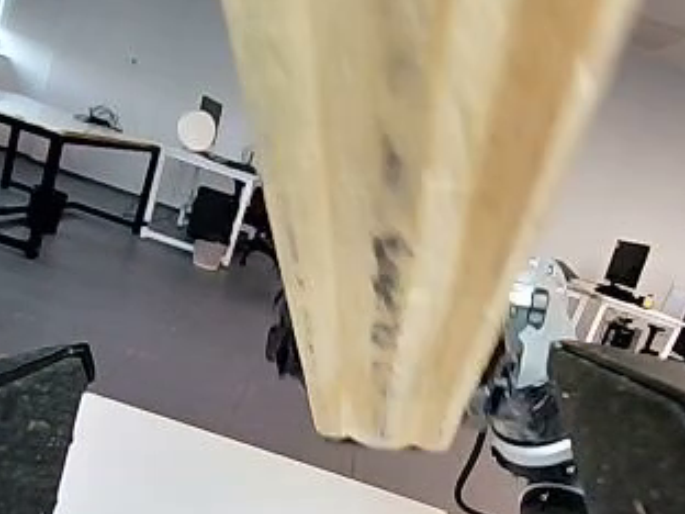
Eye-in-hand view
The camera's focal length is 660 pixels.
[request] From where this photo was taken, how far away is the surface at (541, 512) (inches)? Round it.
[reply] ~15 in
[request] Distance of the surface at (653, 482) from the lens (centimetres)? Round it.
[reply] ~7 cm
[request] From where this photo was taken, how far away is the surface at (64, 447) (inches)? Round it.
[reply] ~4 in
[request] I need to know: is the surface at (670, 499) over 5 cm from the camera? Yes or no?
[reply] Yes
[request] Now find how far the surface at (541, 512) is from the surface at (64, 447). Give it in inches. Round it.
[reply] ~14 in
